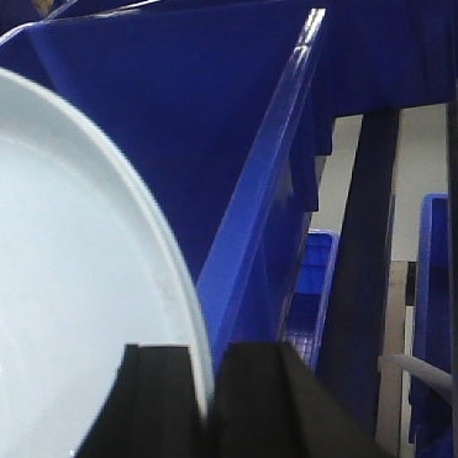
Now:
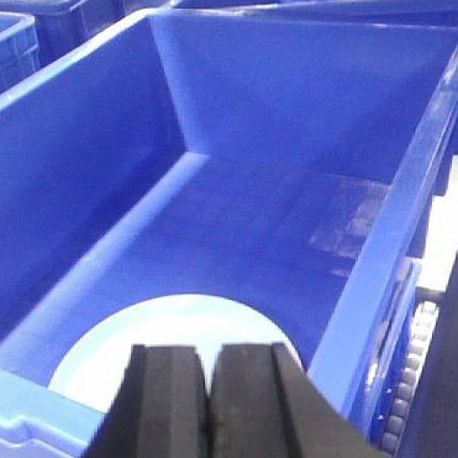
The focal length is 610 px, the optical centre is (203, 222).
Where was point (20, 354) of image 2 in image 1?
out of view
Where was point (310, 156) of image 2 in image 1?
[205, 139]
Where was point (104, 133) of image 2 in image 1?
out of view
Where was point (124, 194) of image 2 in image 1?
hidden
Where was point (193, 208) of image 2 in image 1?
hidden
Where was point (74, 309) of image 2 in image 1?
out of view
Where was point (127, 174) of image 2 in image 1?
hidden
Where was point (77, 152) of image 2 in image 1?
out of view
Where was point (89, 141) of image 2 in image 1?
out of view
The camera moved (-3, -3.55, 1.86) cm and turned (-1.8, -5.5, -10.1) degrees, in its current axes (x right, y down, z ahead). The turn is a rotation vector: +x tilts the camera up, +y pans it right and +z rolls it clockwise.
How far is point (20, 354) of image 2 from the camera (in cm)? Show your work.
In image 1: out of view, so can't triangulate
Estimated depth ≈ 49.7 cm
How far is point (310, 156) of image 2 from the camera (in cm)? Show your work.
In image 1: (205, 139)
Lens distortion: small
With the camera's turn undone = (205, 139) rotated by (1.8, 5.5, 10.1) degrees = (280, 126)
Shift in x = 280 - 310 = -30 px
Pixels from centre = 280 - 203 = 77 px
Depth = (focal length * move right - pixels from centre * move ahead) / shift = (610 * (-3) - 77 * 1.86) / (-30) = (-1830 - 143.22) / (-30) = -1973.22 / (-30) = 65.8 cm
